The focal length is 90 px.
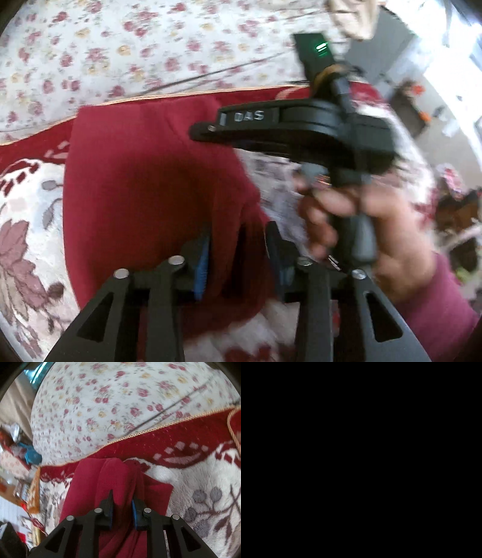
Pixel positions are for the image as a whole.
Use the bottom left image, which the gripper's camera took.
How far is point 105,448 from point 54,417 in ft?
1.105

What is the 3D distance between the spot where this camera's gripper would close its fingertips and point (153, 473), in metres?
0.075

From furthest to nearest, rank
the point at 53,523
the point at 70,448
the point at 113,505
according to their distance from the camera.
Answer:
the point at 70,448, the point at 53,523, the point at 113,505

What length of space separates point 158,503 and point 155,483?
0.039 m

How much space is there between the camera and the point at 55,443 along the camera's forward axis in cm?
42.9

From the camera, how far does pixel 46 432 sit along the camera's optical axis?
42.2cm

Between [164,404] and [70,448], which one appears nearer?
[164,404]

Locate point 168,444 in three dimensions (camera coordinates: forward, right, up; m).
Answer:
(0.185, 0.106, 0.054)

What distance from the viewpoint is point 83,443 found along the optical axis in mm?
345

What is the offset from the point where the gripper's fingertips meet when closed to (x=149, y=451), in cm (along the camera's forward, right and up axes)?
(7.6, 6.3, 7.7)

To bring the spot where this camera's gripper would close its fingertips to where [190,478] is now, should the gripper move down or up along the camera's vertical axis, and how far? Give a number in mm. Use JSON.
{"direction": "up", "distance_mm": 20}

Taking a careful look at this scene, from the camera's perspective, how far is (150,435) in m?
0.229

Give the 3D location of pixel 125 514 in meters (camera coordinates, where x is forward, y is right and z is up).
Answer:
(0.091, 0.005, -0.048)

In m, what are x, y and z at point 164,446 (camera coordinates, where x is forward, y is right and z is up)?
(0.189, 0.096, 0.051)

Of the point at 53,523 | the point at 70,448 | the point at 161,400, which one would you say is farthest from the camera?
the point at 70,448

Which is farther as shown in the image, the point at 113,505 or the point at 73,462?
the point at 73,462

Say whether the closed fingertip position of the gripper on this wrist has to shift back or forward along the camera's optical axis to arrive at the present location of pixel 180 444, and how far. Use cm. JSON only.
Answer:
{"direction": "forward", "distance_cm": 3.6}

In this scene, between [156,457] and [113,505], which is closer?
[113,505]

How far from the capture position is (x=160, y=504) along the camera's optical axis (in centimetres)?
11.1

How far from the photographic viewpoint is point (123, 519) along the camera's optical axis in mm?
88

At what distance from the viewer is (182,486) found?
0.403 ft

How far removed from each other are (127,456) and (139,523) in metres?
0.190

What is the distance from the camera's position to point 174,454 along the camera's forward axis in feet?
0.532

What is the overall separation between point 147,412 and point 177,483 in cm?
18.5

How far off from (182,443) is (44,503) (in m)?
0.762

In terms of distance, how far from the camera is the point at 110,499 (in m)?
0.089

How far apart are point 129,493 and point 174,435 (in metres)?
0.182
